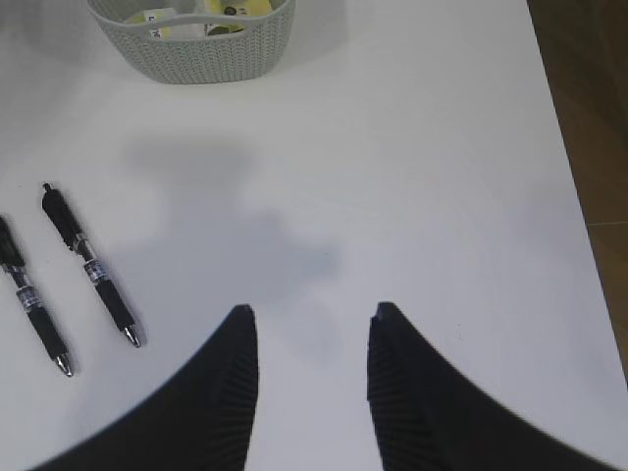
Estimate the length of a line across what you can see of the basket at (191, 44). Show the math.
True size ~ 13.1 cm
Edges: (111, 42), (287, 42)
Apparent size = 287 - 111 = 176 px
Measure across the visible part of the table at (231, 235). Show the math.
True size ~ 44.8 cm
Edges: (16, 235), (587, 235)
Apparent size = 587 - 16 = 571 px
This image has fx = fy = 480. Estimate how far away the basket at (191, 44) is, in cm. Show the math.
Distance = focal length * true size / apparent size = 480 * 13.1 / 176 = 35.7 cm
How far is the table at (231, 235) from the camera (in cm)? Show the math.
Distance = focal length * true size / apparent size = 480 * 44.8 / 571 = 37.7 cm
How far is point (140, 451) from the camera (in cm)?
6.2
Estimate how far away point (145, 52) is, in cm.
35.2
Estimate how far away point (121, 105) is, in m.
0.41
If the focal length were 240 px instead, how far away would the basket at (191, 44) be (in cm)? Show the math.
Distance = focal length * true size / apparent size = 240 * 13.1 / 176 = 17.9 cm
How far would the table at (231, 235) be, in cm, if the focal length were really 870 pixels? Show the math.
Distance = focal length * true size / apparent size = 870 * 44.8 / 571 = 68.3 cm
